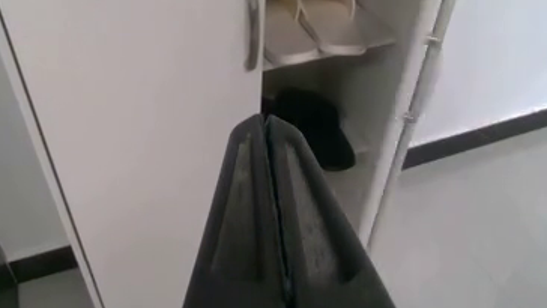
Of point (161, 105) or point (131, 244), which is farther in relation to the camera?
point (131, 244)

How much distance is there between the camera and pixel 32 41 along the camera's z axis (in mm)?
393

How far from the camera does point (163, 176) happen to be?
55.1 cm

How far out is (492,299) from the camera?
987mm

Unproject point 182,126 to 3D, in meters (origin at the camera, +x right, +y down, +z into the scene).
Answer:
(-0.097, -0.028, 0.515)

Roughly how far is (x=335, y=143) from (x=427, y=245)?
41.9 cm

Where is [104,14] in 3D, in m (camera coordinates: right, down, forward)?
(-0.144, -0.119, 0.405)

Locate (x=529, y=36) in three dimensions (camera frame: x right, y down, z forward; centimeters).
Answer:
(55.2, -25.4, 111.6)

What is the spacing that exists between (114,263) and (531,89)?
3.584ft

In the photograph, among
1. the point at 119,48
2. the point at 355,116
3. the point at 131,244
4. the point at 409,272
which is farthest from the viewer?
the point at 409,272

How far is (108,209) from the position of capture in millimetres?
552

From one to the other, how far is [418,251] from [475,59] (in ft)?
1.413

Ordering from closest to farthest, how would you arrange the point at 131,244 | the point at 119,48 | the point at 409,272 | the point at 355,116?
the point at 119,48
the point at 131,244
the point at 355,116
the point at 409,272

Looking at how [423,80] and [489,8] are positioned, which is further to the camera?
[489,8]

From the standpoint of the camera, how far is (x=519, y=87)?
123.4 centimetres

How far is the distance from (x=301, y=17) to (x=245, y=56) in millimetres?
182

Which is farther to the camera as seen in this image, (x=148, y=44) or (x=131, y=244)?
(x=131, y=244)

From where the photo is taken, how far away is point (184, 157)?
54.5cm

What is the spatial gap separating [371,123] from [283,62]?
0.705 feet

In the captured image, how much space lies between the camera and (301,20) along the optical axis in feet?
2.110

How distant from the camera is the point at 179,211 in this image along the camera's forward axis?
0.601m

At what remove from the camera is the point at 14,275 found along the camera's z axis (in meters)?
0.905

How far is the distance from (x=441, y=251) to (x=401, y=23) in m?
0.584
